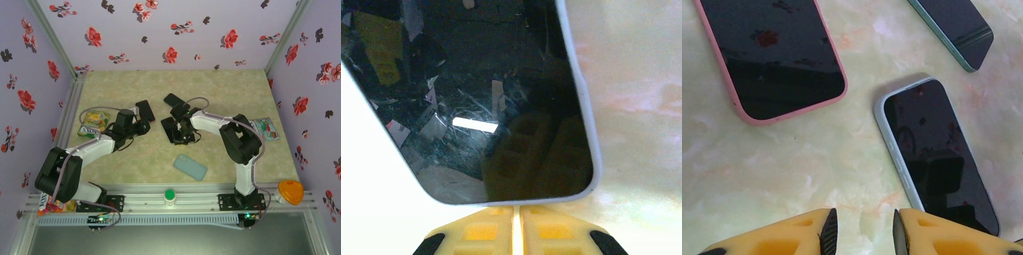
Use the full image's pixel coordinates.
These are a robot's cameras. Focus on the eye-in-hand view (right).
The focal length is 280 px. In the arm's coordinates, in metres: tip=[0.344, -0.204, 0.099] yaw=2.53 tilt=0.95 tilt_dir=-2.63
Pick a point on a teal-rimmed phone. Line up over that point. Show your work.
Teal-rimmed phone: at (936, 2)
Spot straight below the gripper: (791, 204)
Error right in the picture ~ 0.117 m
Error up in the picture ~ 0.188 m
Picture right, in the arm's axes = (cos(yaw), sin(yaw)) = (cos(2.53), sin(2.53)) = (-0.819, 0.574)
Picture up, in the arm's axes = (-sin(yaw), cos(yaw)) = (-0.574, -0.819)
Move = error right * picture right + error up * picture up = 0.117 * (-0.819, 0.574) + 0.188 * (-0.574, -0.819) = (-0.204, -0.087) m
Goal = tip + move = (0.344, -0.204) + (-0.204, -0.087) = (0.140, -0.291) m
Distance to move = sqrt((-0.204)**2 + (-0.087)**2) = 0.222 m
Lined up before the move (within 0.02 m)? 0.222 >= 0.02, so no
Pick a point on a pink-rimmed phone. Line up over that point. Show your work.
Pink-rimmed phone: at (764, 34)
Spot straight below the gripper: (791, 204)
Error right in the picture ~ -0.031 m
Error up in the picture ~ 0.099 m
Picture right, in the arm's axes = (cos(yaw), sin(yaw)) = (cos(2.53), sin(2.53)) = (-0.819, 0.574)
Picture up, in the arm's axes = (-sin(yaw), cos(yaw)) = (-0.574, -0.819)
Move = error right * picture right + error up * picture up = -0.031 * (-0.819, 0.574) + 0.099 * (-0.574, -0.819) = (-0.031, -0.099) m
Goal = tip + move = (0.344, -0.204) + (-0.031, -0.099) = (0.313, -0.303) m
Distance to move = sqrt((-0.031)**2 + (-0.099)**2) = 0.104 m
Lined up before the move (within 0.02 m)? 0.104 >= 0.02, so no
